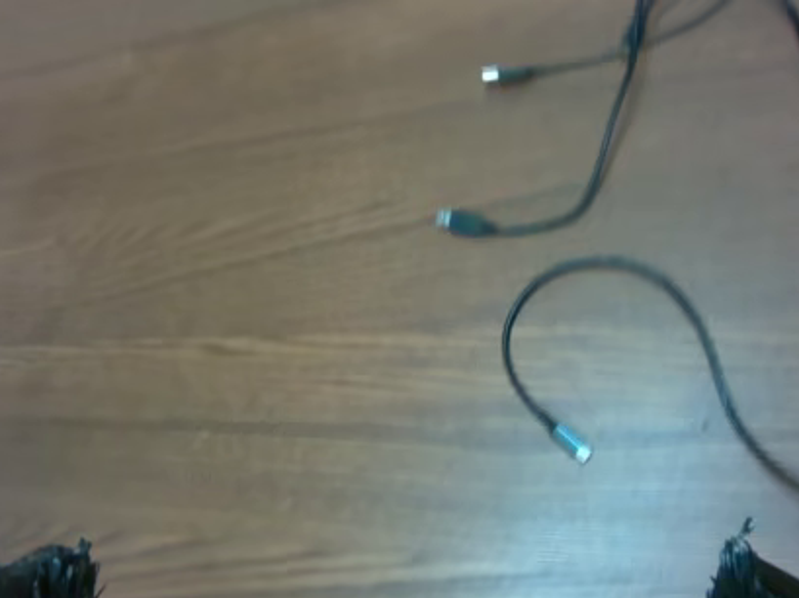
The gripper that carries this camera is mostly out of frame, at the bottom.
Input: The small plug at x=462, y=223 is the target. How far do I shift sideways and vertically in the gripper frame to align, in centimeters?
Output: right: 4.0 centimeters, down: 4.6 centimeters
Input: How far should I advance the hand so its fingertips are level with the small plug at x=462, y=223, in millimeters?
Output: 420 millimeters
